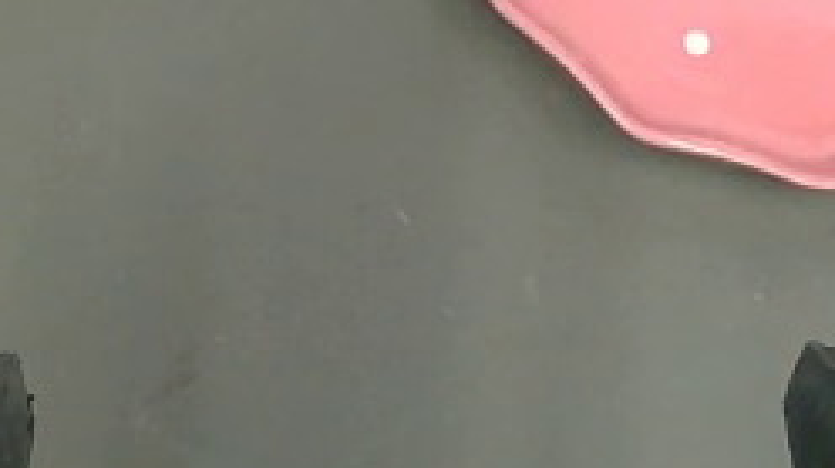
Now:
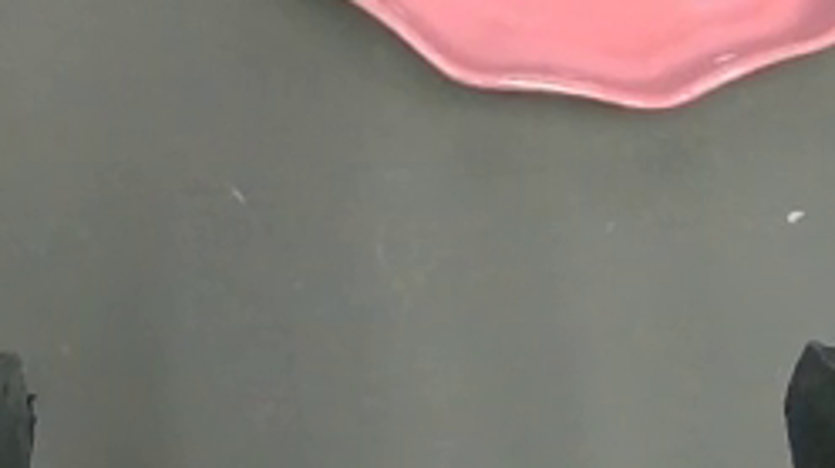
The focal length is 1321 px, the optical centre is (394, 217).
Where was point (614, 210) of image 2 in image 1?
[764, 282]
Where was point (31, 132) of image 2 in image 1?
[214, 128]
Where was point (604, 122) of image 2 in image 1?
[765, 196]
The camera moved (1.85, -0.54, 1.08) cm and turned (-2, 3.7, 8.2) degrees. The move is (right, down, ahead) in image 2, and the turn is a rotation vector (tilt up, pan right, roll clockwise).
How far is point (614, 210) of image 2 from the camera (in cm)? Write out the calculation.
Match in image 1: (764, 282)
Lens distortion: small
Without the rotation = (764, 282) rotated by (2, -3.7, -8.2) degrees = (676, 189)
Shift in x = 676 - 614 = 62 px
Pixels from centre = 676 - 394 = 282 px
Depth = (focal length × move right - pixels from centre × move ahead) / shift = (1321 × 1.85 - 282 × 1.08) / 62 = (2443.85 - 304.56) / 62 = 2139.29 / 62 = 34.5 cm
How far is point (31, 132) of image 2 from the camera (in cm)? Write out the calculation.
Match in image 1: (214, 128)
Lens distortion: small
Without the rotation = (214, 128) rotated by (2, -3.7, -8.2) degrees = (112, 114)
Shift in x = 112 - 31 = 81 px
Pixels from centre = 112 - 394 = -282 px
Depth = (focal length × move right - pixels from centre × move ahead) / shift = (1321 × 1.85 - (-282) × 1.08) / 81 = (2443.85 - (-304.56)) / 81 = 2748.41 / 81 = 33.9 cm
